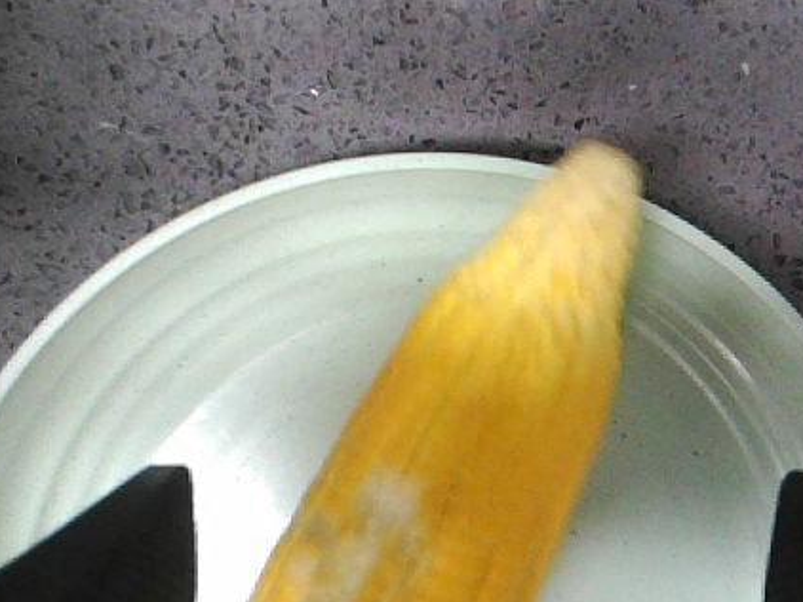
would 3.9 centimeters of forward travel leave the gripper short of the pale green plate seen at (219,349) yes
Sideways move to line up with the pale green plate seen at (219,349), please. From here, 0.055 meters to the left.
